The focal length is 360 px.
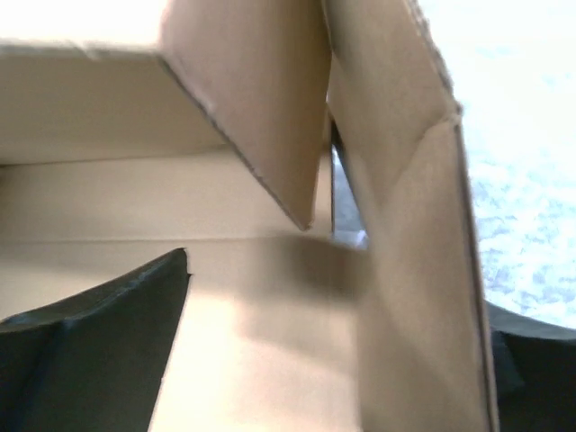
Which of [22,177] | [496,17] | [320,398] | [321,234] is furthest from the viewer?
[496,17]

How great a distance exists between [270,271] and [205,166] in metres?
0.090

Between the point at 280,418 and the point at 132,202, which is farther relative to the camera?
the point at 132,202

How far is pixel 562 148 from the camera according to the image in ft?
0.859

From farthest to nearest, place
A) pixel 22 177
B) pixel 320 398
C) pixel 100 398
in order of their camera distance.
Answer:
1. pixel 22 177
2. pixel 320 398
3. pixel 100 398

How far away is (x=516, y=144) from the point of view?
26.3 centimetres

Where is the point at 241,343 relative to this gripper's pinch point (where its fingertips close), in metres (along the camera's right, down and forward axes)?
(-0.028, 0.063, 0.072)

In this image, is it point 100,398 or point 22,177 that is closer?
point 100,398

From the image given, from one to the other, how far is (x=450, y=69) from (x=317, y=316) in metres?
0.217

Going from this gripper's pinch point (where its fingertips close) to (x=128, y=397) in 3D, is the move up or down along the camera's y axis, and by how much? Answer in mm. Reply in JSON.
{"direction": "down", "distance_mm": 32}

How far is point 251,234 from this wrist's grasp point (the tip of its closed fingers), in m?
0.095

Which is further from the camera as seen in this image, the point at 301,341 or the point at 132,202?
the point at 132,202

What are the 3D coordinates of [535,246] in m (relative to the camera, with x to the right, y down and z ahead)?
(0.169, 0.022, 0.246)

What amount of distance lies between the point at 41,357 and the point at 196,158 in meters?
0.206

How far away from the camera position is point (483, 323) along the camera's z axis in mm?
65

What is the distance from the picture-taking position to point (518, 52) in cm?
28.1

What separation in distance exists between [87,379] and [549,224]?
286 mm

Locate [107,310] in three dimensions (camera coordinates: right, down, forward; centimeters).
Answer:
(-4.5, 2.3, 8.5)

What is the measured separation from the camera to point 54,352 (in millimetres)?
67

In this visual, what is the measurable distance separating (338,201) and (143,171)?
144mm

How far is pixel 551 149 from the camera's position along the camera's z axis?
26.2 cm

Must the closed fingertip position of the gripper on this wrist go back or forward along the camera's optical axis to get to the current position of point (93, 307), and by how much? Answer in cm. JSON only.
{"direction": "back", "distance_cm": 6.5}

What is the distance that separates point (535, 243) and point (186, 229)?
0.245m

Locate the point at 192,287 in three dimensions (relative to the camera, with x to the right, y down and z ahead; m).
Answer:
(-0.069, 0.049, 0.237)

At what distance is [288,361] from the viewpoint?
0.219 m

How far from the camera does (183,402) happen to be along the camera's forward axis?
220 mm

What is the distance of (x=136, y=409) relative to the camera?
10.0 centimetres
